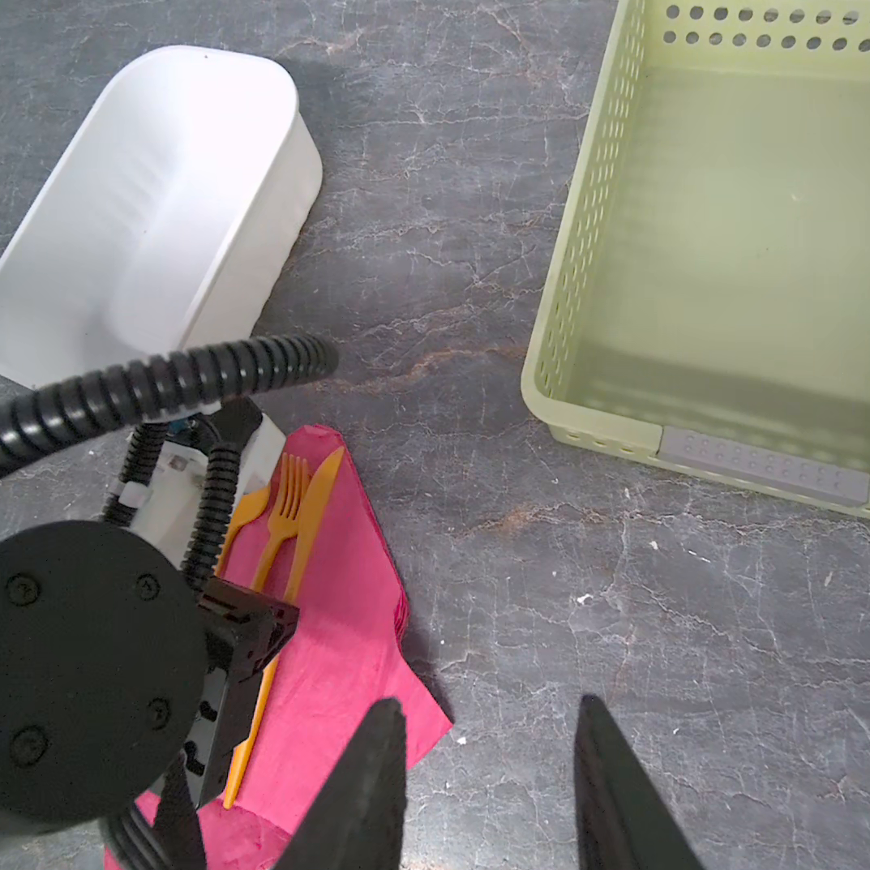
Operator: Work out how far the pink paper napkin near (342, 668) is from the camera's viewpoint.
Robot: approx. 31 centimeters
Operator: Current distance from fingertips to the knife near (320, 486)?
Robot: approx. 26 centimeters
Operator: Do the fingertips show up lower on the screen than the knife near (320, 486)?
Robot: yes
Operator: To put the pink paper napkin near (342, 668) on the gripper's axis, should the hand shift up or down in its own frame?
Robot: down
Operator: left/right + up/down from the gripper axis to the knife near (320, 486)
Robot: left: 10 centimeters, then down: 9 centimeters
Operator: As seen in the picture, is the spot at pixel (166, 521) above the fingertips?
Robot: yes
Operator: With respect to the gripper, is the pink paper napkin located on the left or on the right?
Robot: left
